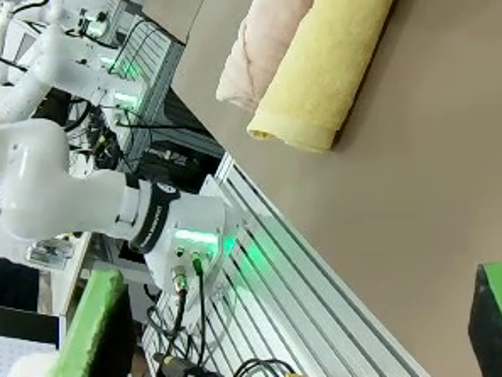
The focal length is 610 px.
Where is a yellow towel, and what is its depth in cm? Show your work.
Pixel: (325, 41)
Endpoints: (297, 28), (371, 62)
Size in pixels = √((371 − 297)² + (62 − 28)²) = 81 px
Actual size ≈ 7.7 cm
Depth = focal length × actual size / size in pixels = 610 × 7.7 / 81 = 58.0 cm
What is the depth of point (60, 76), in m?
2.142
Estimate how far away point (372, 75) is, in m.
0.582
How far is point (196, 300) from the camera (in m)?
1.050
